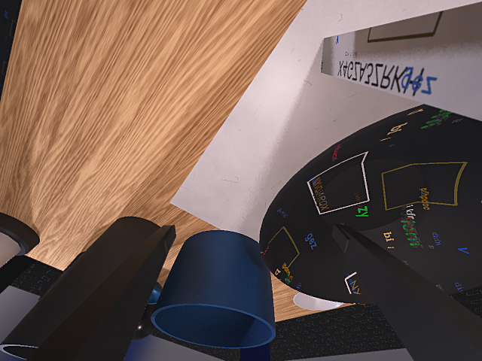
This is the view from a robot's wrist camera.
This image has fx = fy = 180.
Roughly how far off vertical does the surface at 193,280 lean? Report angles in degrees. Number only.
1

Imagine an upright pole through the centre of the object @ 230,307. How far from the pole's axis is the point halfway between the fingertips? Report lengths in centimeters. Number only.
19.8

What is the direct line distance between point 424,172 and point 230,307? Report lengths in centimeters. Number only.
22.9

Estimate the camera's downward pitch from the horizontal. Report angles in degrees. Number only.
55

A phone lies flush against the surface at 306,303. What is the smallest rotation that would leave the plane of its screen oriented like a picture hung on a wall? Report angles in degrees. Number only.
40

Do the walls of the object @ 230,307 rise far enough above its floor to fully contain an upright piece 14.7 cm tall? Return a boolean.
False

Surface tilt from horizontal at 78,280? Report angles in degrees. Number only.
88

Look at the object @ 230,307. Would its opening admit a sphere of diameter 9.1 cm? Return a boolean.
True

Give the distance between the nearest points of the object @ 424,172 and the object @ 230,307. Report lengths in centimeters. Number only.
2.6

